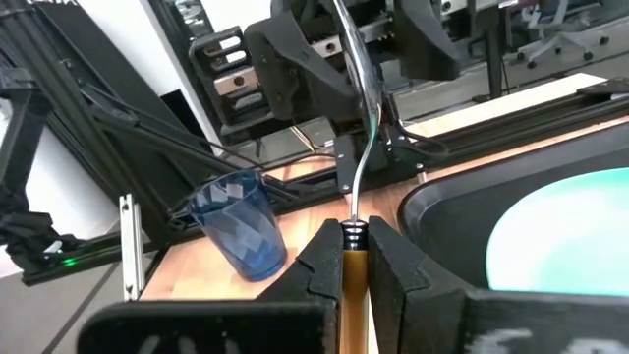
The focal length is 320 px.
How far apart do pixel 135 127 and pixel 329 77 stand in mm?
373

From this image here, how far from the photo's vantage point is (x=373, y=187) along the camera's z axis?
46.2cm

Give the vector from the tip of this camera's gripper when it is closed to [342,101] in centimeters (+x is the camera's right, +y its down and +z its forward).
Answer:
(0.0, -5.3, 3.6)

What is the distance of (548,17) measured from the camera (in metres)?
2.919

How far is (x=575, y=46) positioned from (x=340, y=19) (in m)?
3.930

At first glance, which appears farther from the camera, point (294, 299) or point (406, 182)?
point (406, 182)

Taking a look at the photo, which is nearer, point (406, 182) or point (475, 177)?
point (475, 177)

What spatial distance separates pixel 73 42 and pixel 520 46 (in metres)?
3.836

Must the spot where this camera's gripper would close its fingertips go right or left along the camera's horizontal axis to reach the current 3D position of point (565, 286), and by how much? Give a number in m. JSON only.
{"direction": "right", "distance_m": 0.184}

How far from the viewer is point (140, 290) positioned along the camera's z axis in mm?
438

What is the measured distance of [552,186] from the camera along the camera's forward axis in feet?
0.996

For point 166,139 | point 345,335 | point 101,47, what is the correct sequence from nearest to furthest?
point 345,335 < point 166,139 < point 101,47

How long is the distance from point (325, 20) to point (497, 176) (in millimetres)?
305

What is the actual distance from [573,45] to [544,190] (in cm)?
367.1

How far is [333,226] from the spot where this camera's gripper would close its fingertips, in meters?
0.014

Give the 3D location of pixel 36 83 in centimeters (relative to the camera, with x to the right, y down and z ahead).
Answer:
(-34.8, -11.7, 39.0)

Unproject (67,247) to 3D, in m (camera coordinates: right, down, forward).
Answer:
(-0.459, 0.125, 0.575)

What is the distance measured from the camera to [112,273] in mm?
491

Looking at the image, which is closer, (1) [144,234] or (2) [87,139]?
(2) [87,139]

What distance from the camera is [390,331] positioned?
6.7cm

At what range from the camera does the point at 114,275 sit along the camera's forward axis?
1.585 ft

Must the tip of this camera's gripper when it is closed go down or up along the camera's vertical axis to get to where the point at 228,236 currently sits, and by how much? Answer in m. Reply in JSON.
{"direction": "down", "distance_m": 0.043}

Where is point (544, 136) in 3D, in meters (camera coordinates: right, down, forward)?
(0.308, -0.058, 0.434)

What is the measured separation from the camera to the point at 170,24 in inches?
104.71

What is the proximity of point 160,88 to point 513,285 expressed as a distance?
2989 millimetres

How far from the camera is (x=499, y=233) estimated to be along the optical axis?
11.03 inches

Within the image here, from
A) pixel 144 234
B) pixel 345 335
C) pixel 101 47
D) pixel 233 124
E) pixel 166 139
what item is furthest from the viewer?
pixel 101 47
